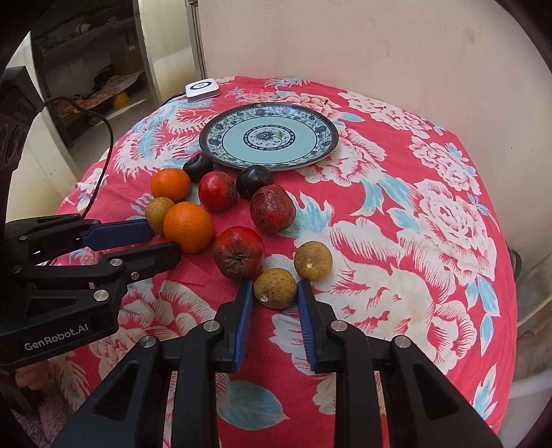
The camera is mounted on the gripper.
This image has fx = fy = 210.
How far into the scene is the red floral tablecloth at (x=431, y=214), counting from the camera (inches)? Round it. I'd say 6 in.
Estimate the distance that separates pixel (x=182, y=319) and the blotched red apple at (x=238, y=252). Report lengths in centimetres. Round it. 6 cm
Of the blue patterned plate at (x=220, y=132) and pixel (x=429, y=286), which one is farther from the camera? The farther one is the blue patterned plate at (x=220, y=132).
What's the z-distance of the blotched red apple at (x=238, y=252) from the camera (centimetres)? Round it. I'd say 11 cm.
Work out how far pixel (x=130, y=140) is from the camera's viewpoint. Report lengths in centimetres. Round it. Its depth is about 24 cm.
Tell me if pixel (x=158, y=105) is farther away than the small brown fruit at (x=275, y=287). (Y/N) Y
